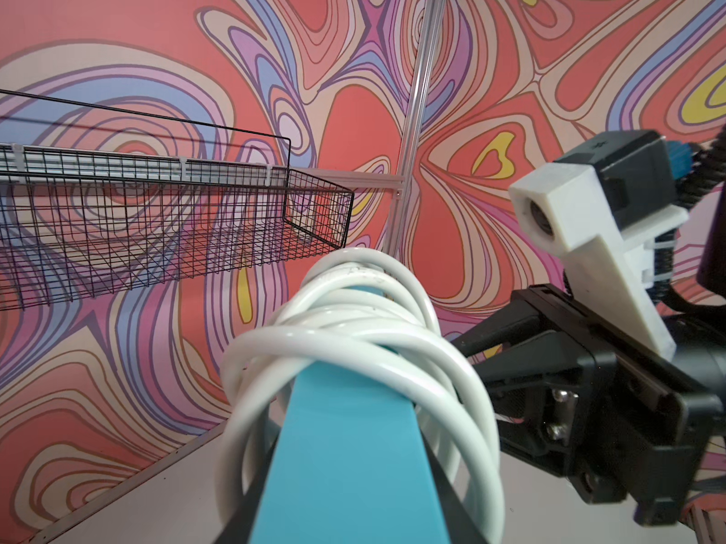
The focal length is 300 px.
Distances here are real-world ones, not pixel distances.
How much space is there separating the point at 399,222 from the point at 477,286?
0.27 metres

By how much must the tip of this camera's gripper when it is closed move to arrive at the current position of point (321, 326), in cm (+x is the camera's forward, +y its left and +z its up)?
(-0.5, 0.7, 3.4)

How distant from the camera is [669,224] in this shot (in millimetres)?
135

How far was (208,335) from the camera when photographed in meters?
0.54

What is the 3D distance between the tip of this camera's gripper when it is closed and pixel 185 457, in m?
0.57

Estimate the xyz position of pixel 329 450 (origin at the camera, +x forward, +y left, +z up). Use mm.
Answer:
(61, 7, -33)

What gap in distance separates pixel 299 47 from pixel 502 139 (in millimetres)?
463

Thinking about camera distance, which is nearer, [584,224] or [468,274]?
[584,224]

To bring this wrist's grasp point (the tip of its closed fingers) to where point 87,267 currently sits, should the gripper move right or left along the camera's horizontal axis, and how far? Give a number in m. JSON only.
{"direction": "left", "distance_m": 0.343}

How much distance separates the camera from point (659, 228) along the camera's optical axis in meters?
0.14

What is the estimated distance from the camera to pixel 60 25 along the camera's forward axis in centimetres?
29.5

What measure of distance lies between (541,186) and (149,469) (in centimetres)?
65.8

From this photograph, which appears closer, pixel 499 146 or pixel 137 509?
pixel 137 509

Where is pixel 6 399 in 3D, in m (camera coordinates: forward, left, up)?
(0.337, 0.424, -0.141)

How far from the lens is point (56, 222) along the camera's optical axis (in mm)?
328

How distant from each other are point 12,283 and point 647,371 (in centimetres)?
54.6

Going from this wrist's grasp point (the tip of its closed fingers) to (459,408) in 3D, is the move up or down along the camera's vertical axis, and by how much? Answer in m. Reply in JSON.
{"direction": "up", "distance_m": 0.017}

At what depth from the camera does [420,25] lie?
0.74 m

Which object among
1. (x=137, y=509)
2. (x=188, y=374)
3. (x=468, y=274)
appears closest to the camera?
(x=137, y=509)

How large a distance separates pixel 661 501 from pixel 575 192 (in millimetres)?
131

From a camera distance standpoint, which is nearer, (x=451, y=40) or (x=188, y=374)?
(x=188, y=374)

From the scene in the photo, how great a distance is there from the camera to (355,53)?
0.61m

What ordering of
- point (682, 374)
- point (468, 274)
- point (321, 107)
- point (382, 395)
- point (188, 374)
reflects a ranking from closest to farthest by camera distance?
1. point (382, 395)
2. point (682, 374)
3. point (188, 374)
4. point (321, 107)
5. point (468, 274)

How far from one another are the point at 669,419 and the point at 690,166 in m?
0.10

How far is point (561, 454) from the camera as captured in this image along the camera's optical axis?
17.3 cm

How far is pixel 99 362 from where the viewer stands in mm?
409

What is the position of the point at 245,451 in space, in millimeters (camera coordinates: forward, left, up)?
(82, 33, -46)
